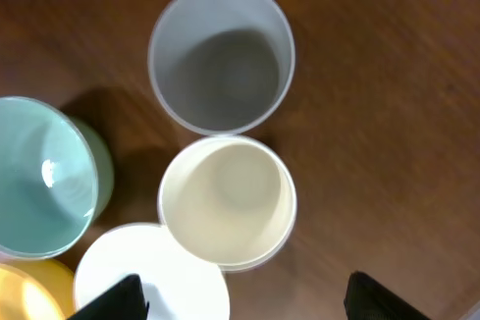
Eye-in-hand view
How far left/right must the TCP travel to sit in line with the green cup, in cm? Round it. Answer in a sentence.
Relative to the jaws, the side-to-side position of the green cup is 20 cm left.
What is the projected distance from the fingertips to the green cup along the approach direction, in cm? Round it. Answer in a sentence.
The axial distance from the jaws to the green cup is 19 cm.
